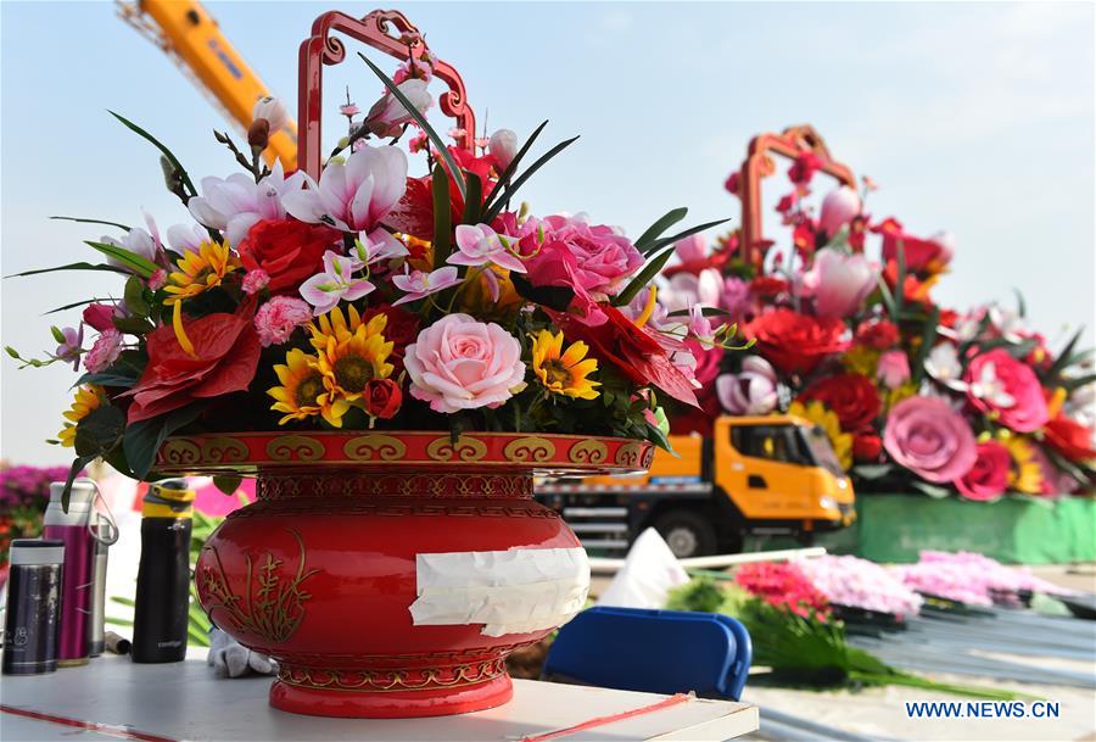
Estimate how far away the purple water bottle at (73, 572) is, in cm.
132.5
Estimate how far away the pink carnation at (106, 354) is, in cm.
95.8
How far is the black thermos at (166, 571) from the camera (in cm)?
133.8
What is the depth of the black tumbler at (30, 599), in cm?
123.9
